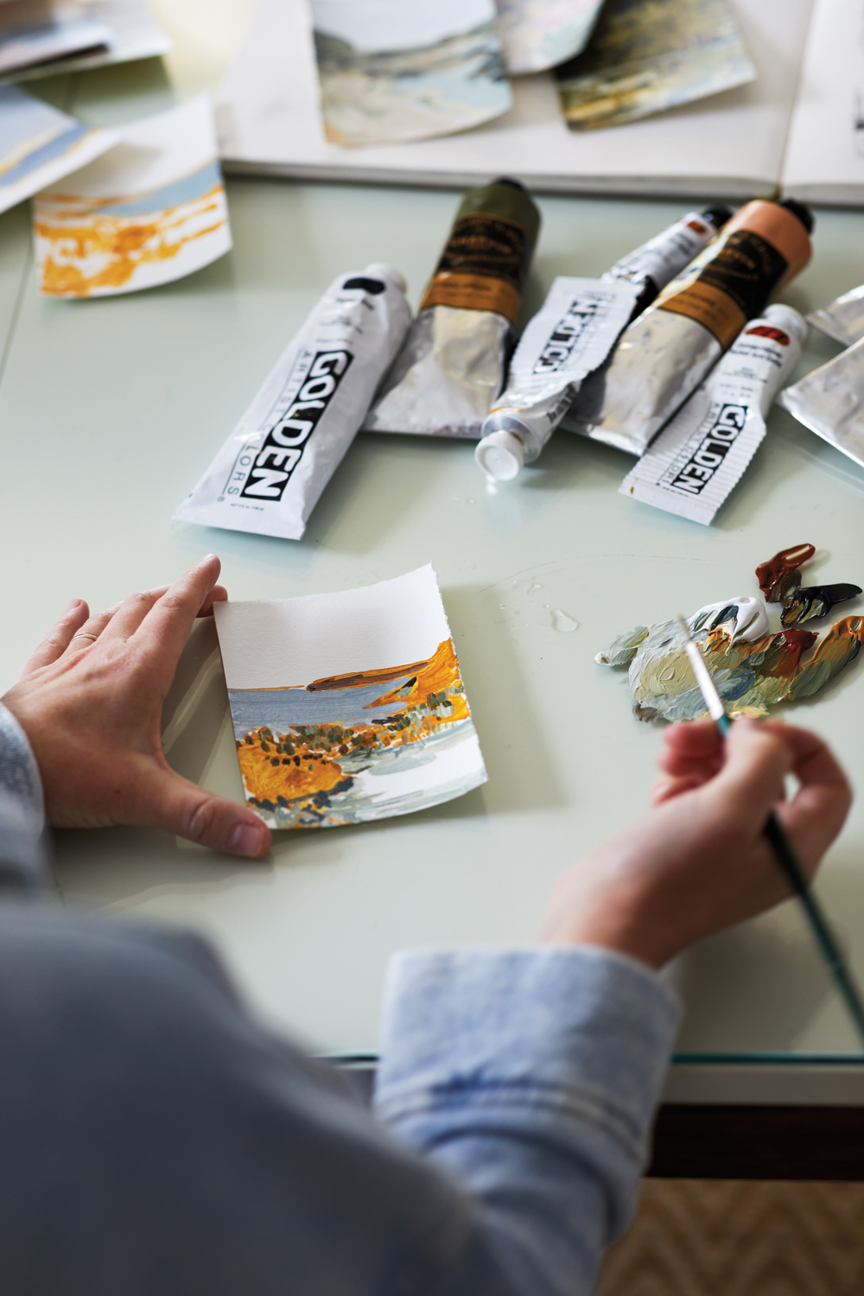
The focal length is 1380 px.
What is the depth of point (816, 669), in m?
0.616
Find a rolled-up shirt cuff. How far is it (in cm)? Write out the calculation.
Pixel: (526, 1039)
Endpoints: (384, 1034), (671, 1045)
Span in pixels = sqrt((671 - 384)**2 + (1045 - 1034)**2) = 287 px
Actual span ~ 9.4 cm
Distance = focal length * actual span / span in pixels = 1380 * 9.4 / 287 = 45.2 cm
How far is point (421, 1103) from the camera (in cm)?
44.2
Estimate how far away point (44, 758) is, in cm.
57.7
